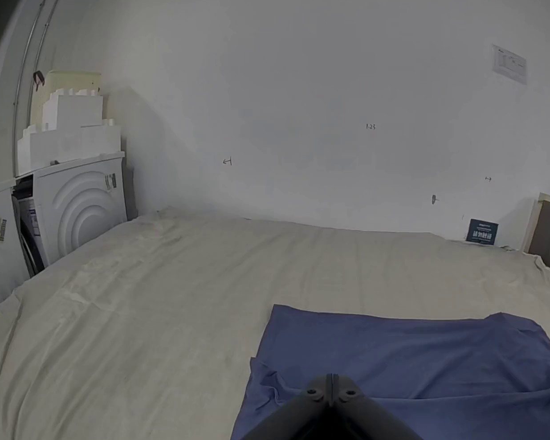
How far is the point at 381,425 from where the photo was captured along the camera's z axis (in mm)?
54

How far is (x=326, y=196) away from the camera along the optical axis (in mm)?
1135

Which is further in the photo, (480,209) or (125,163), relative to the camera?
(125,163)

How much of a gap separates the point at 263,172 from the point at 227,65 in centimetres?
57.4

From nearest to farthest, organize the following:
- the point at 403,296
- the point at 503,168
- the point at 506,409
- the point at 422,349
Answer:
the point at 506,409 → the point at 422,349 → the point at 403,296 → the point at 503,168

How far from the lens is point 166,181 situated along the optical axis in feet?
4.353

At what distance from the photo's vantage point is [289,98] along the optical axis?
1.073 metres

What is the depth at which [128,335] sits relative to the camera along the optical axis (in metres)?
0.407

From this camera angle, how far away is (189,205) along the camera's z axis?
132.4cm

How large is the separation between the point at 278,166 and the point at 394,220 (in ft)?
1.936

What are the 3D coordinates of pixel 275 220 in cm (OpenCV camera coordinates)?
(0.1, 0.3, 122.3)

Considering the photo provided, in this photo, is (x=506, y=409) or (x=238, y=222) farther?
(x=238, y=222)

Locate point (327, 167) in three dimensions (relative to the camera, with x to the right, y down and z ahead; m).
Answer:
(0.224, -0.238, 1.105)

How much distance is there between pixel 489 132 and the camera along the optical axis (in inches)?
33.42

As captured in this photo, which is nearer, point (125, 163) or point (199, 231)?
point (199, 231)

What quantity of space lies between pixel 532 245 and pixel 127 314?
5.229 ft

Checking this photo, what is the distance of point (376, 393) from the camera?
0.920 feet

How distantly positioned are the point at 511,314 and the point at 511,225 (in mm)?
819

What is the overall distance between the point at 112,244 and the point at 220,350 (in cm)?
71.6

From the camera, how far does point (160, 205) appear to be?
137.3 cm

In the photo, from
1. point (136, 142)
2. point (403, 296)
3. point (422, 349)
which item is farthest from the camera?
point (136, 142)

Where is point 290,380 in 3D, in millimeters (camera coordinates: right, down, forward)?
(14, 233, 320)

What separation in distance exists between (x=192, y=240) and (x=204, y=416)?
66.3cm
